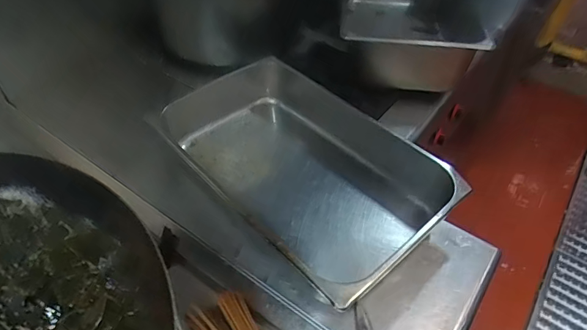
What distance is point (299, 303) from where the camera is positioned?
63.3cm

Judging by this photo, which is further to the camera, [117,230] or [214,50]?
[214,50]

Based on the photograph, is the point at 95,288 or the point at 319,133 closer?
the point at 95,288

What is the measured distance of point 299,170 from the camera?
0.807 meters

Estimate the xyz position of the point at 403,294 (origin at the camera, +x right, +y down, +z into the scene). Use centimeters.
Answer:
(17.0, 20.0, 64.4)

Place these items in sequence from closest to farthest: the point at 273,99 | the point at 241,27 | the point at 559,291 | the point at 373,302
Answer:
the point at 373,302, the point at 273,99, the point at 241,27, the point at 559,291

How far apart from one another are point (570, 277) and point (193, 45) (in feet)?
4.916

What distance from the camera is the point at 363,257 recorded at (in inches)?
27.49

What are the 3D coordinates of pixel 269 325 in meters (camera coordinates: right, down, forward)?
(-0.036, 0.246, 0.642)

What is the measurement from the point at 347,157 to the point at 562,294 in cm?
113.4

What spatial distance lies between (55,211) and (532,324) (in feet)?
4.879

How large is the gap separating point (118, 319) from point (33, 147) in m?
0.660

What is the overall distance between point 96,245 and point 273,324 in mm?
280

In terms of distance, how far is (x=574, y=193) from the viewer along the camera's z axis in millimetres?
1718

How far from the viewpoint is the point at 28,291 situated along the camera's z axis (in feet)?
1.524

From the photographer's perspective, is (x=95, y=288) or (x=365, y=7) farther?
(x=365, y=7)

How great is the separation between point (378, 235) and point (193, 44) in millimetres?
658

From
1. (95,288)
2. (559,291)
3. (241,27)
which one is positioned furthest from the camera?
(559,291)

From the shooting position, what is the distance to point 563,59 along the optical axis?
5.915 ft

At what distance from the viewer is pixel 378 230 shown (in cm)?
72.2

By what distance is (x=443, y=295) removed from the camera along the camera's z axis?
0.647 metres

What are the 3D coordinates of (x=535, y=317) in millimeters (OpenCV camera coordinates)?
(820, 517, 1419)

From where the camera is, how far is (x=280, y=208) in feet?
2.435
